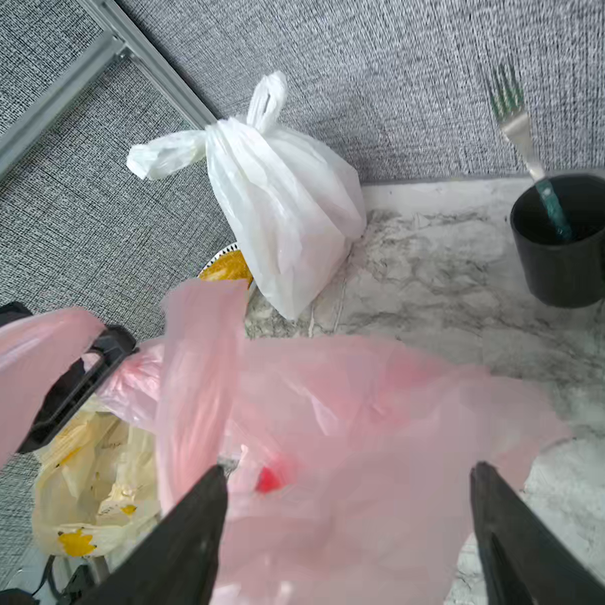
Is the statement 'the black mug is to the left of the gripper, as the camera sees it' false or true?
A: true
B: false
B
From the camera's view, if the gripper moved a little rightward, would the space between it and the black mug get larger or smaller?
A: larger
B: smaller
B
